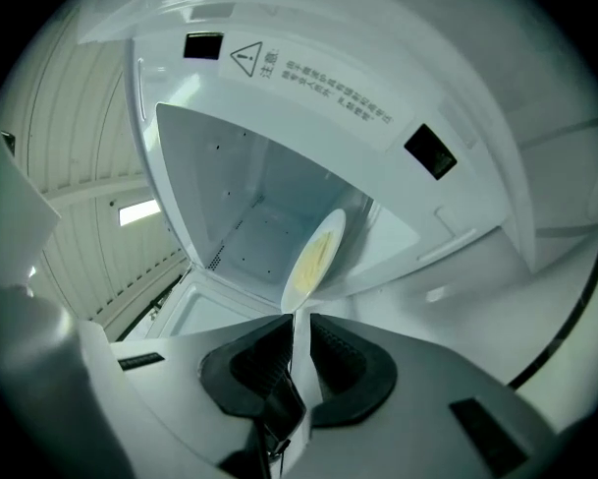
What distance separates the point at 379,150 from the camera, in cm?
4.9 centimeters
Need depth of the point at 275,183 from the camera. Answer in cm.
37.7 centimeters
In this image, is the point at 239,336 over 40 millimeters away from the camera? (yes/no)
yes
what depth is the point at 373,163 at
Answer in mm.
54 millimeters
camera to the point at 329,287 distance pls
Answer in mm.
160 millimeters
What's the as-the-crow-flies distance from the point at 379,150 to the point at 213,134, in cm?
16.8 centimeters
